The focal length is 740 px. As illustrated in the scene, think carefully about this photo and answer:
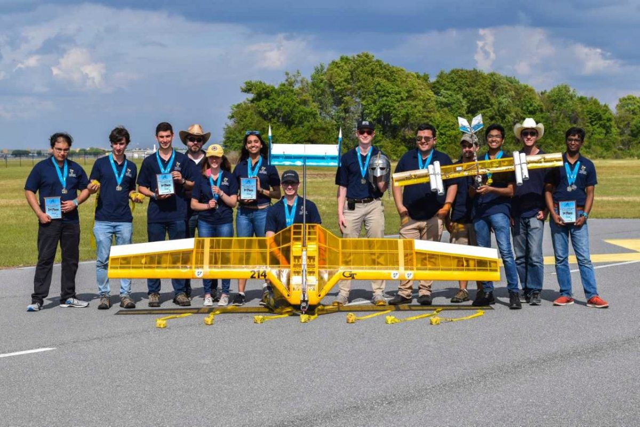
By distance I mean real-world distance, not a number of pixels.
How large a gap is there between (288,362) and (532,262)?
13.1 feet

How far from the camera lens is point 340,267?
8.89 m

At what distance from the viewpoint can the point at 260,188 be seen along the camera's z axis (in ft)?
32.0

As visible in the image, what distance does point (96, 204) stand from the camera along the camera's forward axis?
31.9 ft

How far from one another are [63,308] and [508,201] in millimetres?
5739

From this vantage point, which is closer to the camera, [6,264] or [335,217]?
[6,264]

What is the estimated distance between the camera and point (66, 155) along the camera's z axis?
9438 millimetres

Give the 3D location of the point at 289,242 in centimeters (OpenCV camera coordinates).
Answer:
(-35, 34, 873)

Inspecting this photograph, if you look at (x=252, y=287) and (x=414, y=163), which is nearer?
(x=414, y=163)

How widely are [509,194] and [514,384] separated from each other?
3.64 meters

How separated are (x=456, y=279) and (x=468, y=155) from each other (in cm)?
181

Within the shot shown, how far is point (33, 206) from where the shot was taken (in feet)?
30.1

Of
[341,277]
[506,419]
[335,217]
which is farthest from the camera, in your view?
[335,217]

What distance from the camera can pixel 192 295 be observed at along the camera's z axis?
10328 mm

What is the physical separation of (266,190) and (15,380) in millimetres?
4412

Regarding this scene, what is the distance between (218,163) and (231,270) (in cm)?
176

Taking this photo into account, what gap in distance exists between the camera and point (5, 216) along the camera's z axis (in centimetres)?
2705

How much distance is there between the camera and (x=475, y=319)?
27.7ft

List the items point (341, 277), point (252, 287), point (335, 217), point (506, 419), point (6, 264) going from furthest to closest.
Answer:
point (335, 217)
point (6, 264)
point (252, 287)
point (341, 277)
point (506, 419)

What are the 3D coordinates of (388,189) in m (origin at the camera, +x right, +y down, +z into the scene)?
(0.90, -0.31, 9.84)

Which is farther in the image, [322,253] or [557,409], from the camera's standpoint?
[322,253]

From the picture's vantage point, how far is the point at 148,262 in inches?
348

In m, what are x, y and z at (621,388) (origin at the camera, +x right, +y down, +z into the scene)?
(2.36, 1.36, 5.81)
